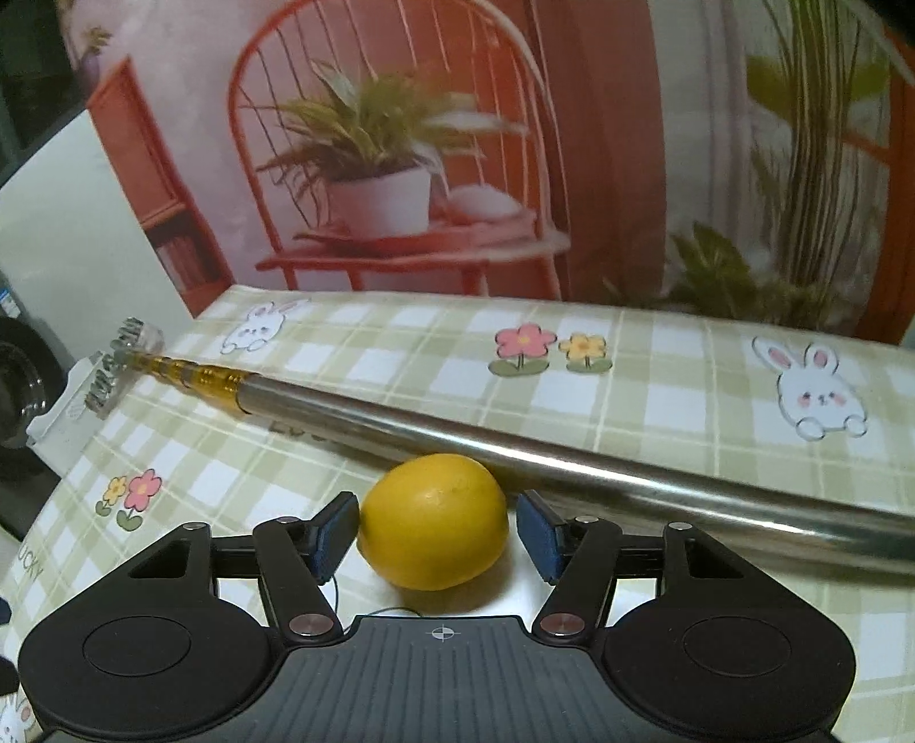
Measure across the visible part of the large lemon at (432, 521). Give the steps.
Real size ≈ 5.3 cm
Opposite edges: (432, 455), (432, 590)
Apparent size = 590 − 455 = 135 px
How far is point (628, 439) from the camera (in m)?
0.21
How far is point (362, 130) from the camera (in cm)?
41.1
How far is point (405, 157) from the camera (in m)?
0.43
